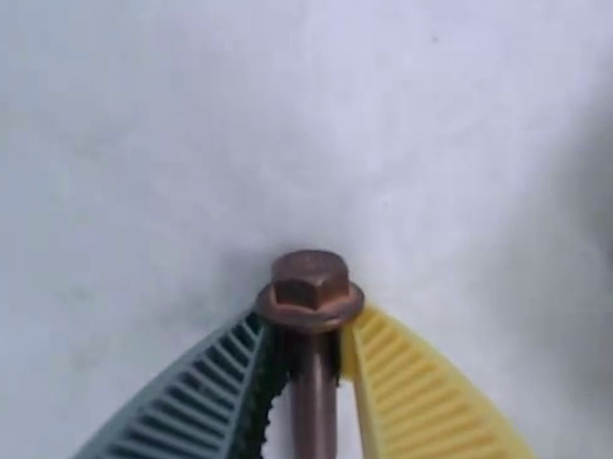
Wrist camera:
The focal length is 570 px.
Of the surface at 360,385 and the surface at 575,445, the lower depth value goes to the surface at 360,385.
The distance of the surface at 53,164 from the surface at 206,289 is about 4 cm.
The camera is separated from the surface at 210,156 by 12 cm.
